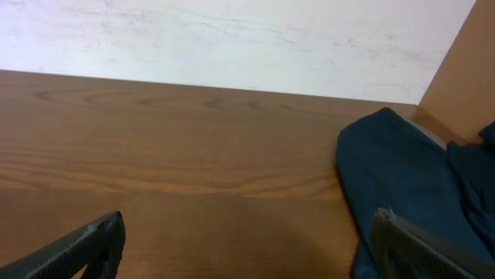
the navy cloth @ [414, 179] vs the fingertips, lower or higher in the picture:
Higher
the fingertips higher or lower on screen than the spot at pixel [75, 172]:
Lower
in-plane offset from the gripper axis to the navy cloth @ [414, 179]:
Right: 21 centimetres / down: 11 centimetres
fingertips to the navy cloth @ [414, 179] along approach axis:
20 centimetres
